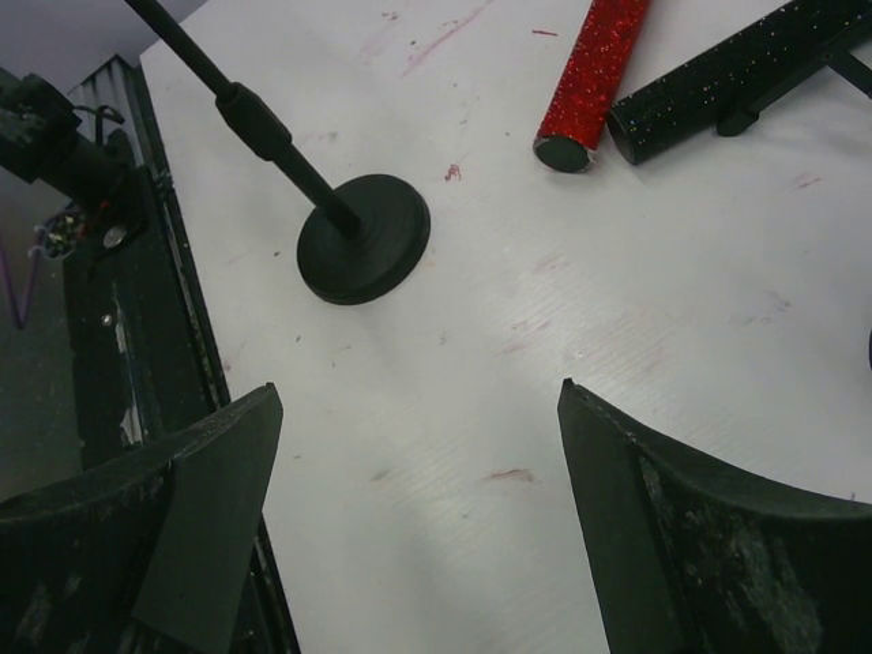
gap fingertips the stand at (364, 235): 26cm.
